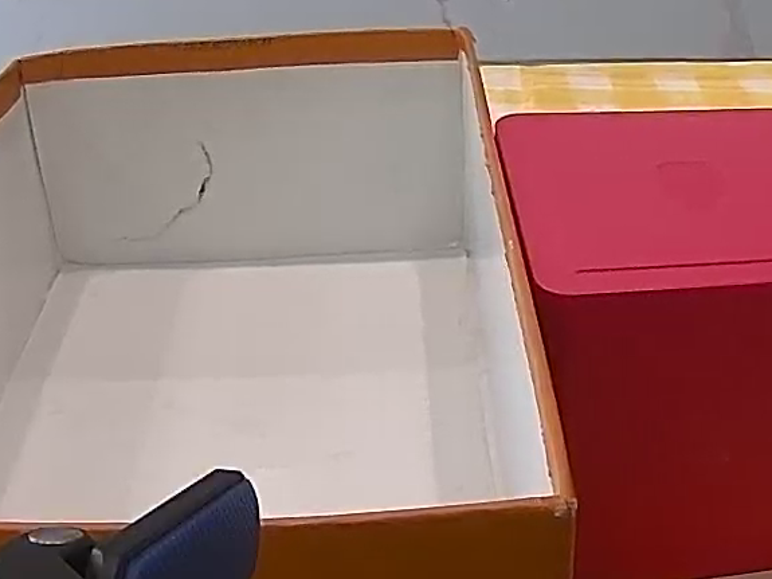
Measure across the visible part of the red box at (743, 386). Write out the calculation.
True span ≈ 16.0 cm
Opposite edges: (703, 111), (770, 567)
Span in the image = sqrt((770 - 703)^2 + (567 - 111)^2) = 461 px
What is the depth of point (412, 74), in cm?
42.1
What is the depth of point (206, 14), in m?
1.717
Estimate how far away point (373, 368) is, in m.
0.399
